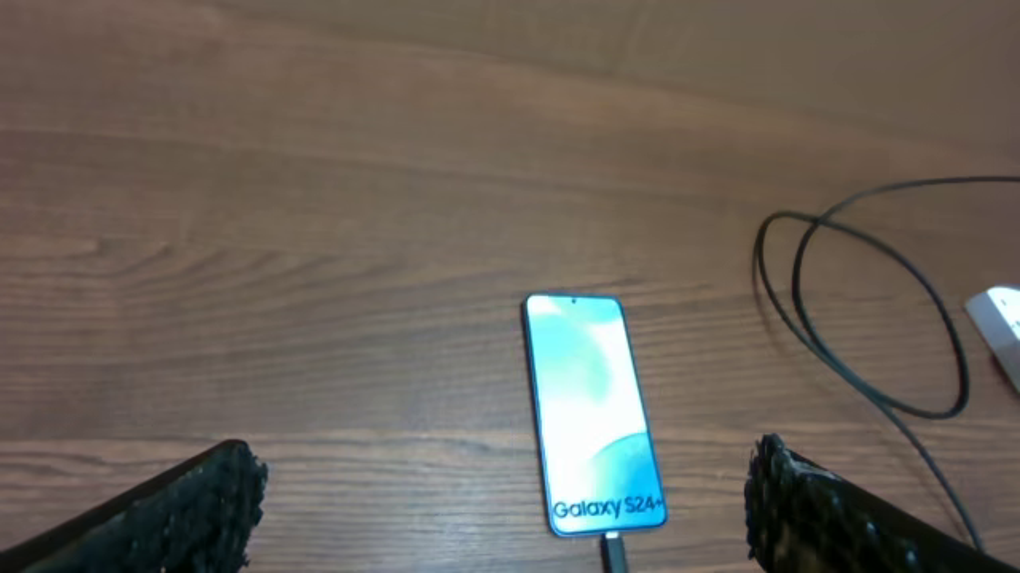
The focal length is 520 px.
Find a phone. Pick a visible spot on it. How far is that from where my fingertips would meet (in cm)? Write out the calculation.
Where the fingertips would meet: pixel (506, 470), depth ≈ 9.5 cm
Phone: pixel (600, 468), depth ≈ 31.4 cm
Forward = object depth − fingertip depth = 31.4 − 9.5 = 21.9 cm
Right of the fingertips ≈ 5.5 cm
Down from the fingertips ≈ 7.7 cm
Distance = √(forward² + right² + down²) = √(21.9² + 5.5² + 7.7²) = 23.9 cm
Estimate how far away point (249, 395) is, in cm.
29.3
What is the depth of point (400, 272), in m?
0.360
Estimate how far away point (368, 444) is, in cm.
29.6
